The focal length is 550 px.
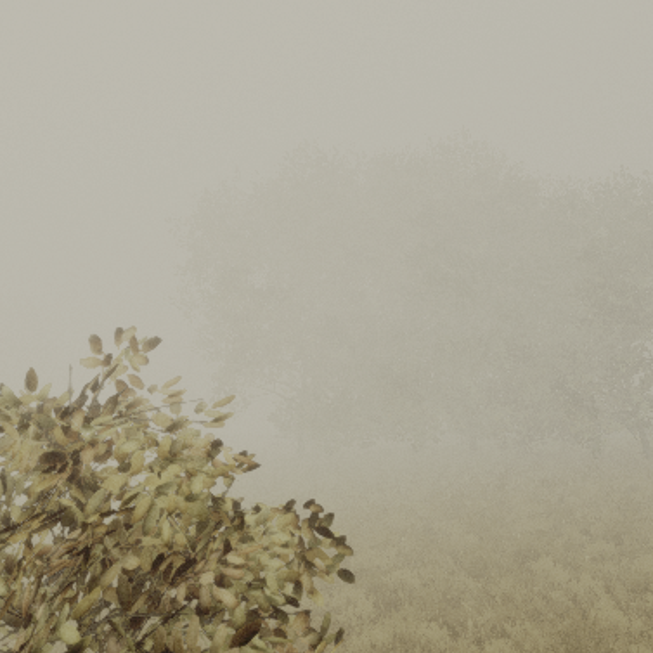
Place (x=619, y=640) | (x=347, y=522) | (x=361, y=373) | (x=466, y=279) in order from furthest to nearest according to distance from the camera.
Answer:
(x=361, y=373), (x=466, y=279), (x=347, y=522), (x=619, y=640)

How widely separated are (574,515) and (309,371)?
19.3m

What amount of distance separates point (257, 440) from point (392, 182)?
3119cm

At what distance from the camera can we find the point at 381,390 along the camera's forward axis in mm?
28080

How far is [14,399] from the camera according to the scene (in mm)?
3735

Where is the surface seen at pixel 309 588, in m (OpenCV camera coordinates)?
(-0.10, 1.87, 4.27)

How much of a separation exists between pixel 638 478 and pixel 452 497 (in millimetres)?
6136

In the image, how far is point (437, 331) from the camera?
97.5 ft

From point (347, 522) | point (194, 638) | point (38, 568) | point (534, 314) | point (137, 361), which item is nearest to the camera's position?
point (194, 638)

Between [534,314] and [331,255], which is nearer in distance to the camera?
[534,314]

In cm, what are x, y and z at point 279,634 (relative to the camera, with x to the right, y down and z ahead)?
(-33, 237, 464)

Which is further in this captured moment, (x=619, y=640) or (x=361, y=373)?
(x=361, y=373)

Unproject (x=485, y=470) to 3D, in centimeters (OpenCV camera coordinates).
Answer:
(639, 556, 2206)

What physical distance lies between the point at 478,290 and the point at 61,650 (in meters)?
20.9

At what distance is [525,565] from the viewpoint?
10857mm

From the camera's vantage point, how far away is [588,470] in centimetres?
1906

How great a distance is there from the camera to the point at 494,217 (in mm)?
26010

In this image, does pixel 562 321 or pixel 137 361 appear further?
pixel 562 321

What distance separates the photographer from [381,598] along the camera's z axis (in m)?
9.60

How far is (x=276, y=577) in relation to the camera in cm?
425

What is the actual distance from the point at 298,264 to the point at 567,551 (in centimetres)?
2616

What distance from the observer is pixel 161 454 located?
11.7ft

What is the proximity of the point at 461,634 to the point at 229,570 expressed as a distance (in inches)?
243
